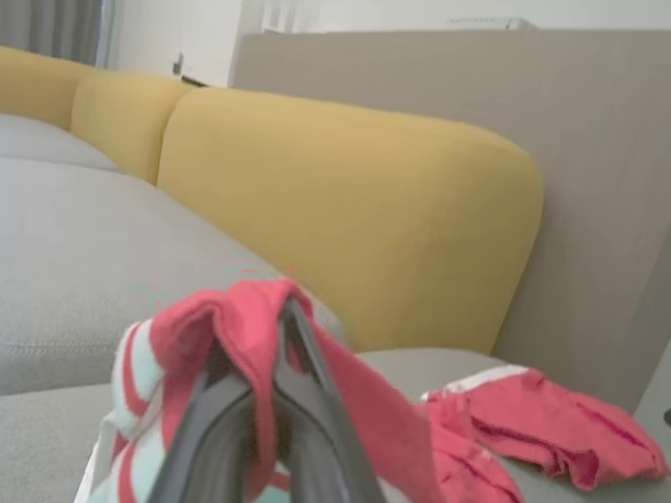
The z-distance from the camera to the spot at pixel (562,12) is 125.8 cm.
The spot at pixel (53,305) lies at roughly 56.6 cm from the camera.
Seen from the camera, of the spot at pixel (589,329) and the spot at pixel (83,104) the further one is the spot at pixel (83,104).
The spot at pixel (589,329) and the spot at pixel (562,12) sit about 76.0 cm from each other.
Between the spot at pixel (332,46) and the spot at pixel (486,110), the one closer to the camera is the spot at pixel (486,110).
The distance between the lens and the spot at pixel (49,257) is 67.8 cm.
